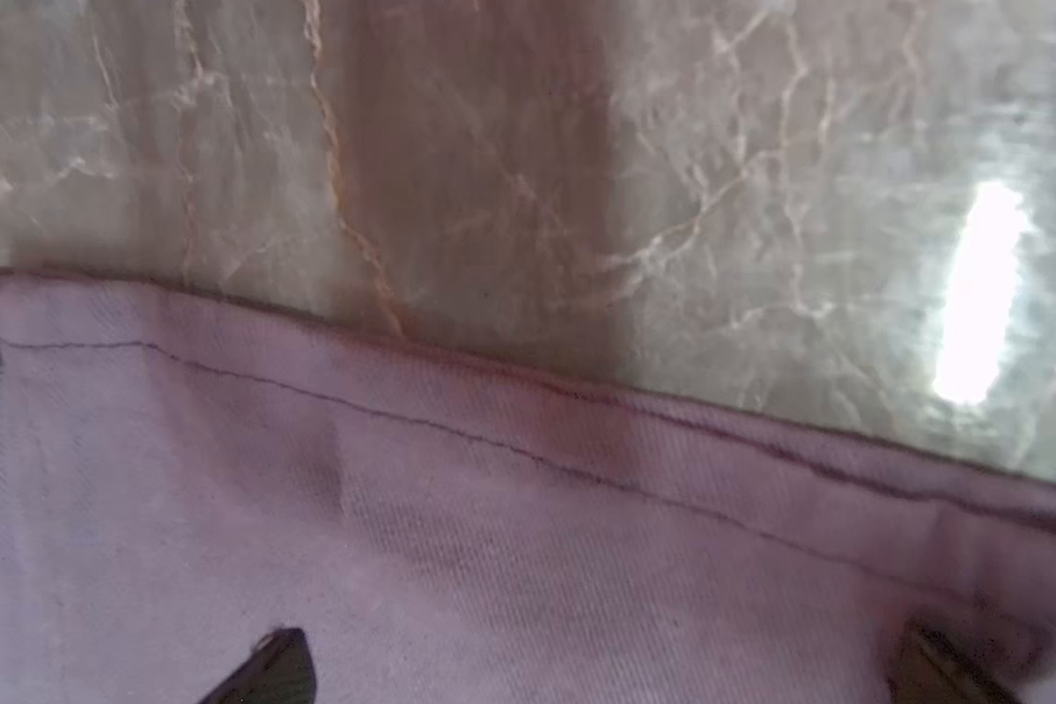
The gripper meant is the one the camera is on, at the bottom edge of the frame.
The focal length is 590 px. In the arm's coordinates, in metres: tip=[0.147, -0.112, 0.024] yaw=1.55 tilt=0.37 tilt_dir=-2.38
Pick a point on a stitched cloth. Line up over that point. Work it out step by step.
Stitched cloth: at (602, 590)
Where the gripper would land: (623, 603)
Offset right in the picture ~ -0.004 m
Offset up in the picture ~ 0.001 m
Picture right, in the arm's axes = (cos(yaw), sin(yaw)) = (cos(1.55), sin(1.55)) = (0.021, 1.000)
Picture up, in the arm's axes = (-sin(yaw), cos(yaw)) = (-1.000, 0.021)
Move = offset right * picture right + offset up * picture up = -0.004 * (0.021, 1.000) + 0.001 * (-1.000, 0.021) = (-0.001, -0.004) m
Goal = tip + move = (0.147, -0.112) + (-0.001, -0.004) = (0.146, -0.116) m
Length of the move = sqrt((-0.001)**2 + (-0.004)**2) = 0.004 m
Lined up before moving (within 0.02 m)? 0.004 < 0.02, so yes
